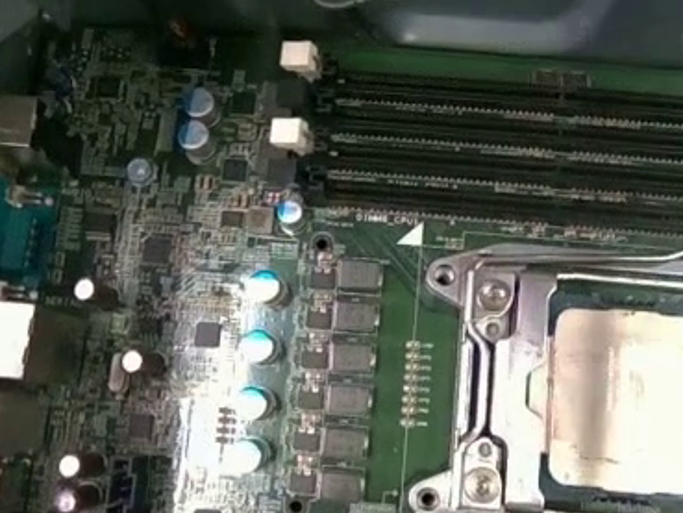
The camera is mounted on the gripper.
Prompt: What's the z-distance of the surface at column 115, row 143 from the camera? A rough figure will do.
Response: 21cm, roughly.

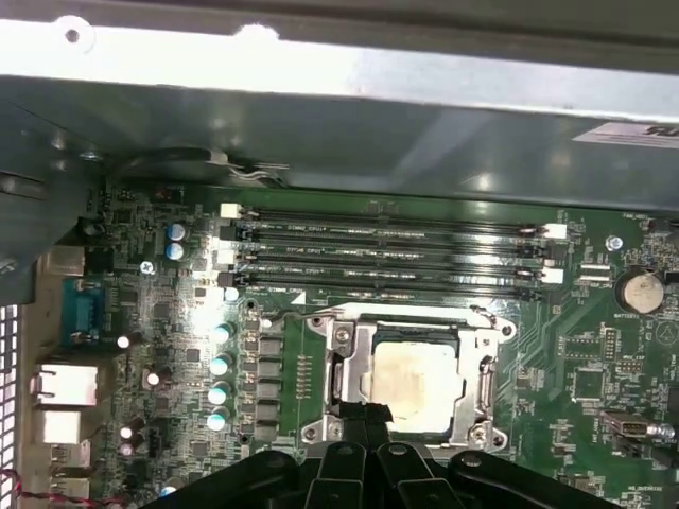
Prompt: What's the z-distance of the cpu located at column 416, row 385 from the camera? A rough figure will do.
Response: 20cm, roughly.

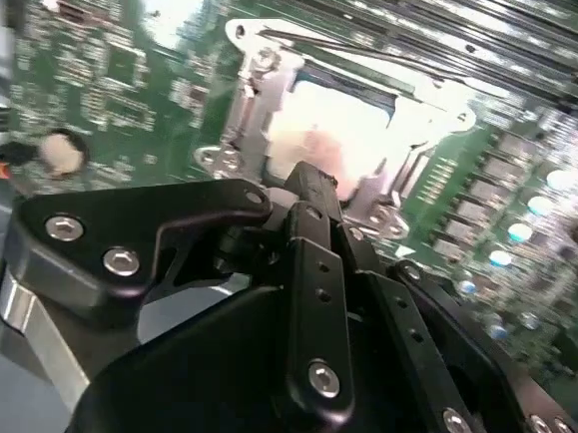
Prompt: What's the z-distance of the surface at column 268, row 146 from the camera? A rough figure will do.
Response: 17cm, roughly.

